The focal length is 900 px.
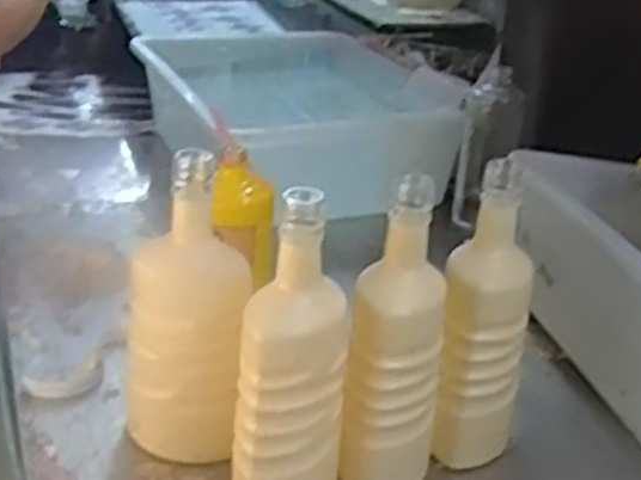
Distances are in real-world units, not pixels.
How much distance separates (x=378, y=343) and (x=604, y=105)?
0.55 metres

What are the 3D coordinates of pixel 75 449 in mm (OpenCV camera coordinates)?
(-203, 175, 754)

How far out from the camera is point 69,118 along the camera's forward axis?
60.39 inches

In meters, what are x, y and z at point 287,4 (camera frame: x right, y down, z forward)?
(-0.068, -0.488, 1.863)

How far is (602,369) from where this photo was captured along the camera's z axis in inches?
32.64

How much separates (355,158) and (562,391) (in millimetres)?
403

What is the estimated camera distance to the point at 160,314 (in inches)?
27.60

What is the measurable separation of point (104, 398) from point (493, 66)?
604mm

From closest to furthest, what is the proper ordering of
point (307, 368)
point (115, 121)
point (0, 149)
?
point (307, 368) < point (0, 149) < point (115, 121)

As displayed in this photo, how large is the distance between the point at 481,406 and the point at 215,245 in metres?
0.26

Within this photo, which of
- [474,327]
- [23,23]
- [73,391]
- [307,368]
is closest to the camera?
[307,368]

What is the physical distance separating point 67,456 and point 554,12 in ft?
2.32

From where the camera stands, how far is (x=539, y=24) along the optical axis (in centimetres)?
104.4

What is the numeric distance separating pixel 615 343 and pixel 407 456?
0.23 meters

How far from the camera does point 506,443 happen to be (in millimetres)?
784

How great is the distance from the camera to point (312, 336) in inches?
24.58

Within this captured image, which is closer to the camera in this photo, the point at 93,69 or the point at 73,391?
the point at 73,391

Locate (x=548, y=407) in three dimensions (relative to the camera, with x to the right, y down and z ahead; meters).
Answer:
(0.220, 0.162, 0.868)

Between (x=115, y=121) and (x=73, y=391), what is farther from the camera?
(x=115, y=121)

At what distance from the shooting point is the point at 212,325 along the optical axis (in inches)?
27.56

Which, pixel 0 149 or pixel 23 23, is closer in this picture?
pixel 0 149

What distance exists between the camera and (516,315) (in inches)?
28.33

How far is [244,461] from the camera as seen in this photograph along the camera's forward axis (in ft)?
2.16
